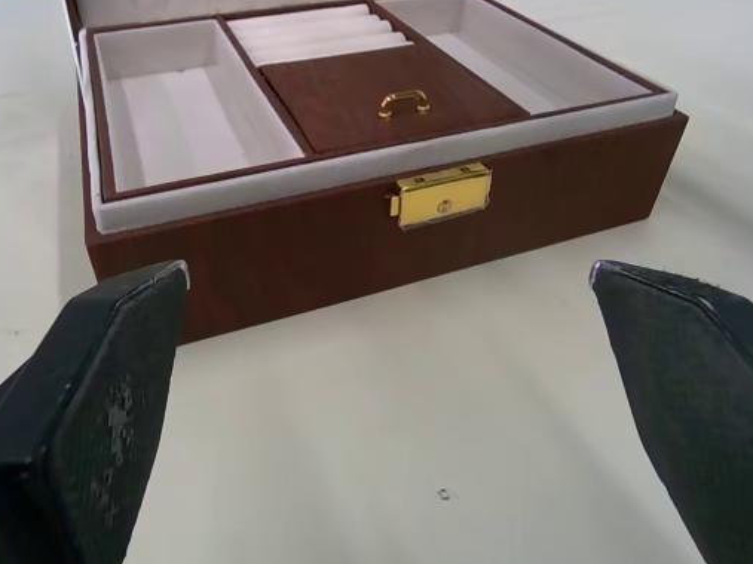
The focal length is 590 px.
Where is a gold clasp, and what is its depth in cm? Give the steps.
Location: (440, 196)
Opposite edges: (389, 208), (490, 182)
Size in pixels = sqrt((490 - 389)**2 + (208 - 182)**2) = 104 px
True size ~ 3.7 cm
Depth = focal length * true size / size in pixels = 590 * 3.7 / 104 = 21.0 cm
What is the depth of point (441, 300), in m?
0.216
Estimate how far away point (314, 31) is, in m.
0.287
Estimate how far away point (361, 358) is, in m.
0.194
